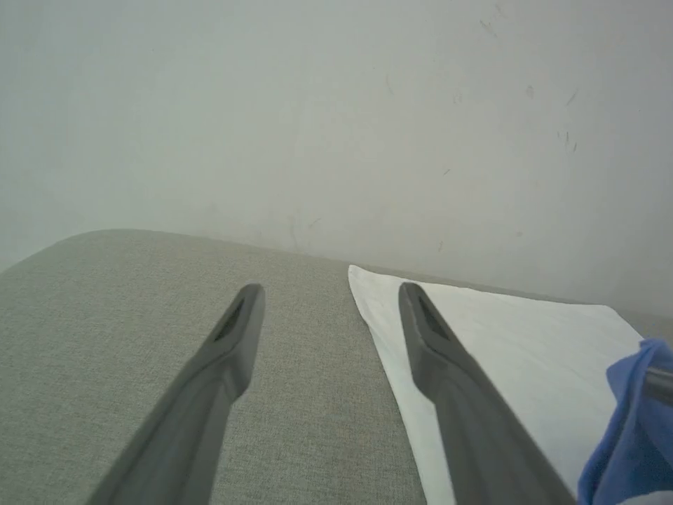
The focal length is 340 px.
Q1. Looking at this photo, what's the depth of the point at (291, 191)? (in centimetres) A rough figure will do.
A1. ~63 centimetres

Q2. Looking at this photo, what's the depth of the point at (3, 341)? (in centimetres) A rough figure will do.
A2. ~27 centimetres

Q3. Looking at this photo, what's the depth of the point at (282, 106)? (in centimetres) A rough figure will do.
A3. ~58 centimetres

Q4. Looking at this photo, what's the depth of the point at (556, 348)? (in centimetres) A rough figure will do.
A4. ~36 centimetres

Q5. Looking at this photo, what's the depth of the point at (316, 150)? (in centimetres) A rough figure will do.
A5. ~60 centimetres

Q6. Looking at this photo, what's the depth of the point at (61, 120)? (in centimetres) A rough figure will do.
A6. ~60 centimetres

